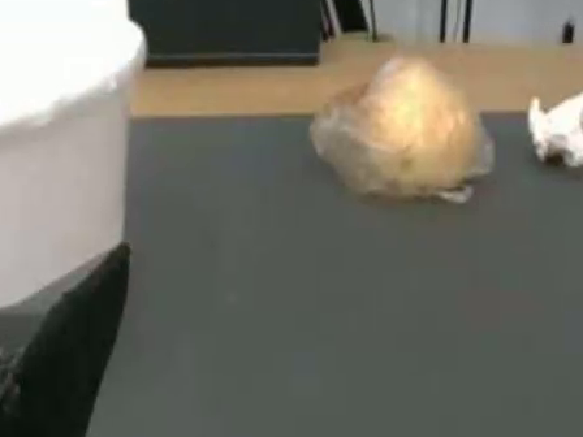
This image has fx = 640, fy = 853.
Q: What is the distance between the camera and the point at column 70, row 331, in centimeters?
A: 10.4
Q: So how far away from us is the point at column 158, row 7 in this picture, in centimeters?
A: 68.1
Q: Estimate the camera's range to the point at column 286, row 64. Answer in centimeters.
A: 70.2
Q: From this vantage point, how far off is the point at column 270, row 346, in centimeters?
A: 28.7
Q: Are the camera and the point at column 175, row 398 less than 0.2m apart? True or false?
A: false
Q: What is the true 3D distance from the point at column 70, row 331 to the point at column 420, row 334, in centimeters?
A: 21.4
